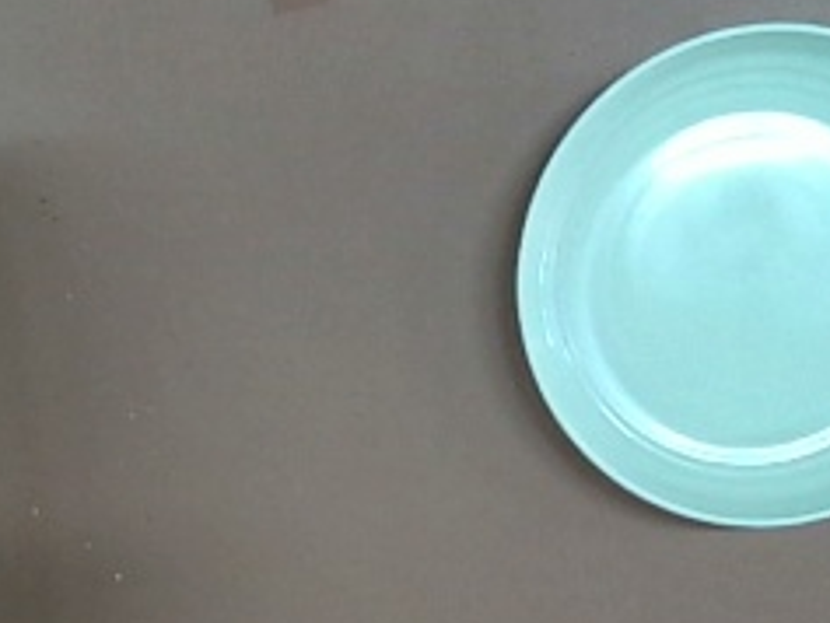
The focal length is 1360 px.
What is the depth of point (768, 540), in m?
0.578
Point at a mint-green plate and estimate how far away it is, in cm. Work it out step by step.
Location: (772, 257)
Opposite edges: (770, 26), (770, 523)
Apparent span = 523 - 26 = 497 px
Physical span ≈ 20.0 cm
Depth = focal length * physical span / apparent span = 1360 * 20.0 / 497 = 54.7 cm
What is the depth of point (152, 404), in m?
0.582
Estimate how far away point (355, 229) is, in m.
0.566
